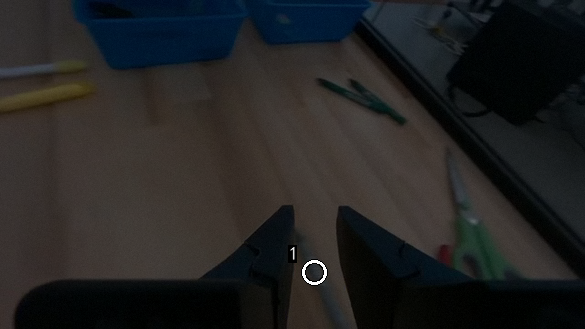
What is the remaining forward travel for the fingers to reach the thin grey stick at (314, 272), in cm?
approximately 7.7 cm
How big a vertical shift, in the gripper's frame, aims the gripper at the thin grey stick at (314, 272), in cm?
9.0 cm down
